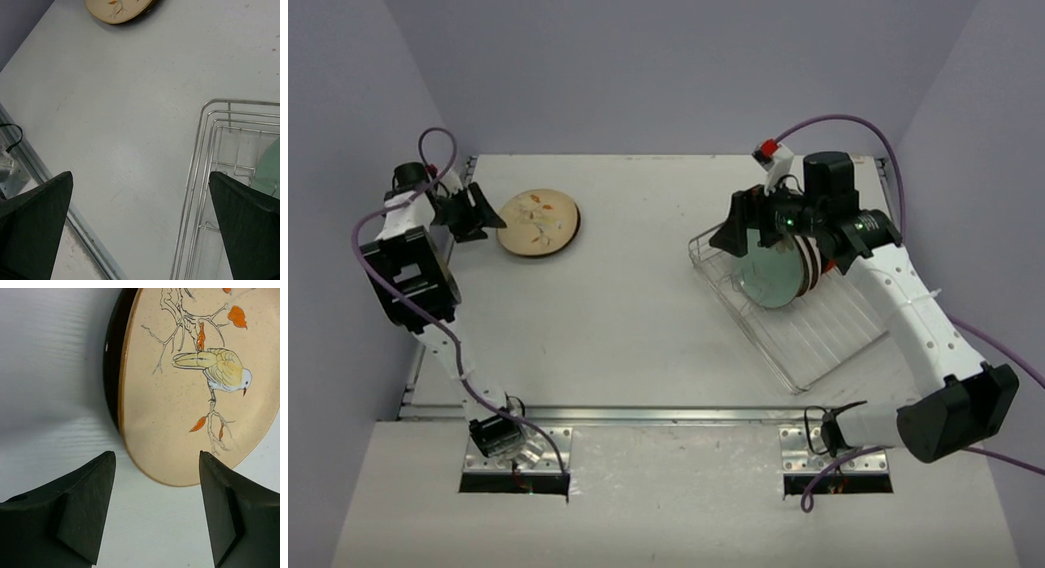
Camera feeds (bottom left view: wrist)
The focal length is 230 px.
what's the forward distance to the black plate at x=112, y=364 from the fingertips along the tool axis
~6.6 cm
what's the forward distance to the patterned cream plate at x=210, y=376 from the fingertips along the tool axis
~8.8 cm
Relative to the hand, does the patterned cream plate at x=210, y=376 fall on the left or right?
right
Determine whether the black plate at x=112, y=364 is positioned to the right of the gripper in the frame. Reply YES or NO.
NO
